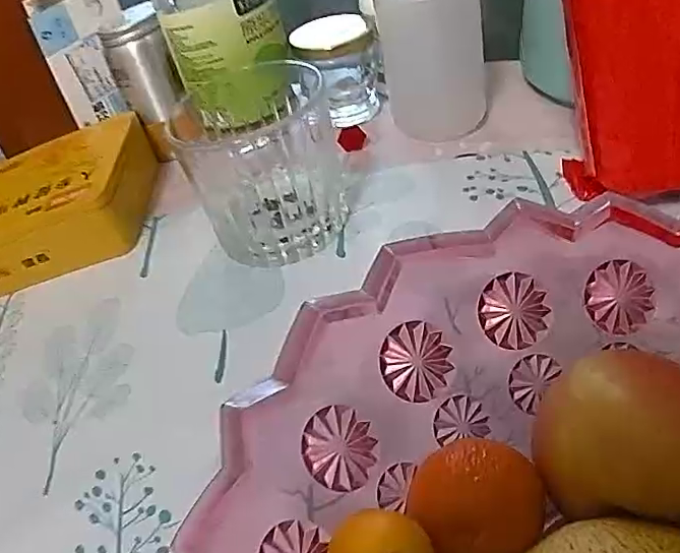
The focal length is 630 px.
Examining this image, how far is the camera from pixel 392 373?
221 millimetres

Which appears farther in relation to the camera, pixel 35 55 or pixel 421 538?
pixel 35 55

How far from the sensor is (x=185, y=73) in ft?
1.263

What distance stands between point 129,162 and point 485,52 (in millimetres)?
272

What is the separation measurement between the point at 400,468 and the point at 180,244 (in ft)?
0.724

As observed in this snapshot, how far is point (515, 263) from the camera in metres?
0.233

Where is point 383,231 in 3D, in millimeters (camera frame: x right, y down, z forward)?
(23, -25, 343)

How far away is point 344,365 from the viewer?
0.215 m

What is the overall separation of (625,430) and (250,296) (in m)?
0.214

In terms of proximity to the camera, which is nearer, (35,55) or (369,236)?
(369,236)

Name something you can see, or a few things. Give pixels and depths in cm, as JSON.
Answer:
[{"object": "pink dish", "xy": [263, 408], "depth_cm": 19.8}, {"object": "oranges", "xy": [477, 504], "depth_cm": 17.7}]

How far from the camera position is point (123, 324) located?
1.111 ft

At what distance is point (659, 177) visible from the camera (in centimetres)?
30.0

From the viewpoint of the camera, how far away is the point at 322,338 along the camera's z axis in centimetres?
21.5

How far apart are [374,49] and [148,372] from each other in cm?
24.0

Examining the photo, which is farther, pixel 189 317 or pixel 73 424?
pixel 189 317

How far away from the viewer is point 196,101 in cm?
39.5

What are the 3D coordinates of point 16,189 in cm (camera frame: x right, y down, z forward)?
(-22.2, -7.2, 39.2)
